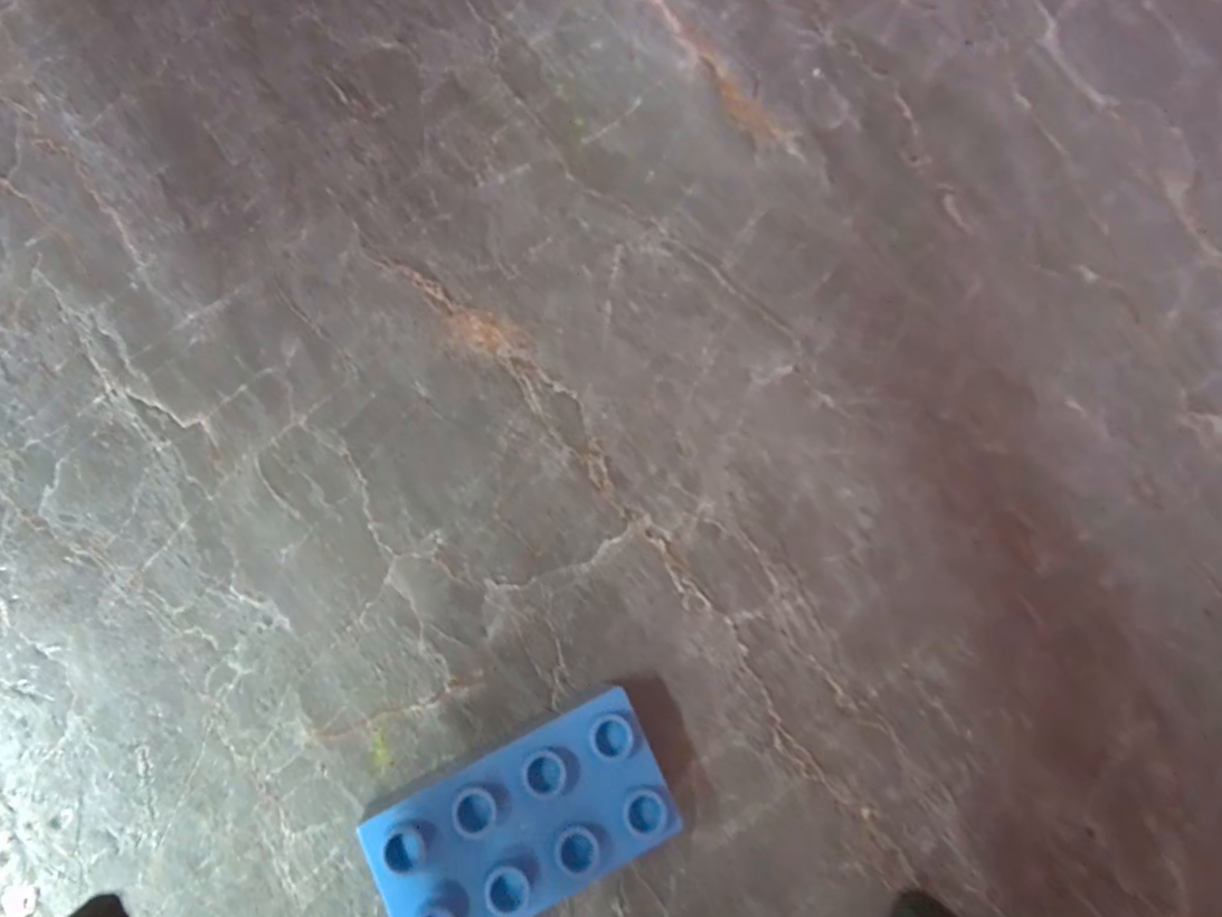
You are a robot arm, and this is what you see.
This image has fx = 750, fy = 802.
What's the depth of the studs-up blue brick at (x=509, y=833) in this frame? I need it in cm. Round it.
16

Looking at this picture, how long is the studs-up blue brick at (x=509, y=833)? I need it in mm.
64

